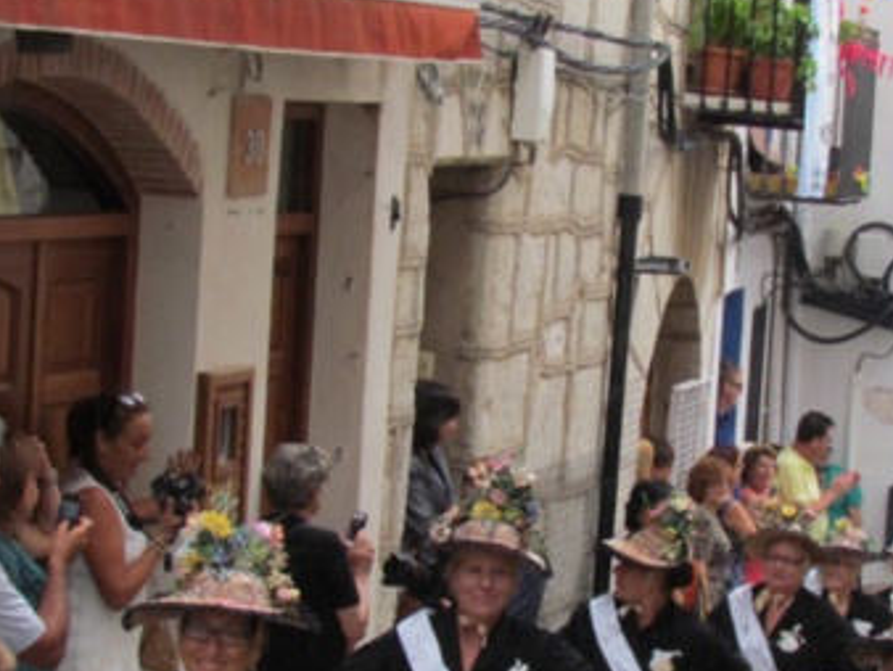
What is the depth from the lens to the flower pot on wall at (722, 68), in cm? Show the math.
Opposite edges: (721, 45), (721, 97)
True span across the line of sight ~ 28.3 cm
Apparent span = 97 - 45 = 52 px
Focal length ~ 2790 px
Distance from the camera = focal length * true span / apparent span = 2790 * 28.3 / 52 = 1518.4 cm
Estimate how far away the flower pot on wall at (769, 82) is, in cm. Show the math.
Opposite edges: (771, 57), (771, 102)
True span across the line of sight ~ 24.9 cm
Apparent span = 102 - 57 = 45 px
Distance from the camera = focal length * true span / apparent span = 2790 * 24.9 / 45 = 1543.8 cm
